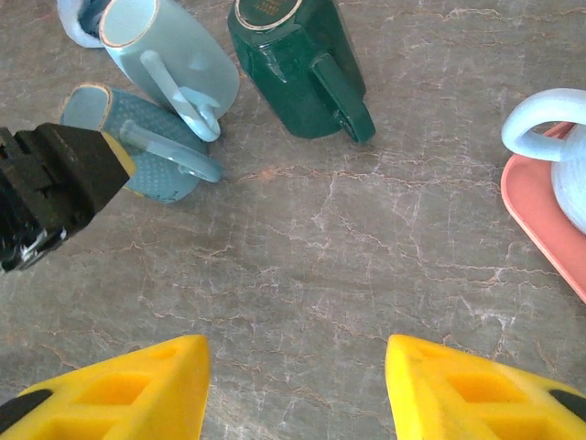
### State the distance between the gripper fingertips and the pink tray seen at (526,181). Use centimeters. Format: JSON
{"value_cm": 22.6}

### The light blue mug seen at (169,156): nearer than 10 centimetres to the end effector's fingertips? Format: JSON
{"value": false}

